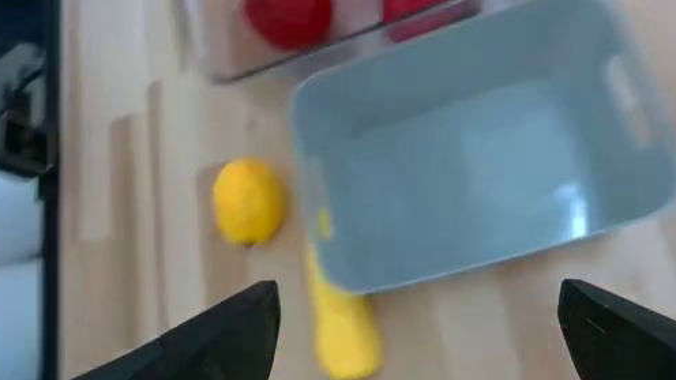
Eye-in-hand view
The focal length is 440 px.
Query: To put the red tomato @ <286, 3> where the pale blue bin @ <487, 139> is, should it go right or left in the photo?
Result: right
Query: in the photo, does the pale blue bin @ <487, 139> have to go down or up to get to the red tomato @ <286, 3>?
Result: up
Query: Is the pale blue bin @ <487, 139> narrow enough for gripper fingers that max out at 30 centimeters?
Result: yes
